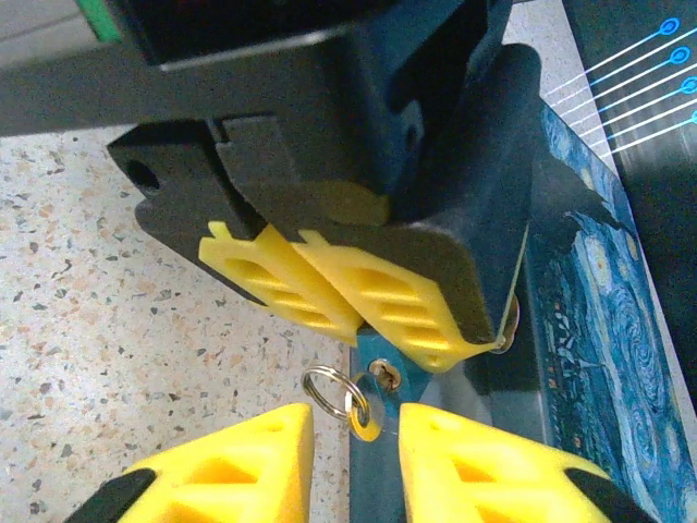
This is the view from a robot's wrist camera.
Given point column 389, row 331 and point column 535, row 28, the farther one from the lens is point column 535, row 28.
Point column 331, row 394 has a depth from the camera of 6.3 in.
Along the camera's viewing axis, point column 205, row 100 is 1.6 in out.
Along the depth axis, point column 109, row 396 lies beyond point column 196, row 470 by 1.9 in.
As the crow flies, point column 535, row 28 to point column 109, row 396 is 19.8 in.
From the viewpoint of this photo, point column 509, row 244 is 2.6 in away.
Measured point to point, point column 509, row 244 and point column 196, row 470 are 2.4 in apart.
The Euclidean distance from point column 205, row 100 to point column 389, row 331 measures 2.2 in.
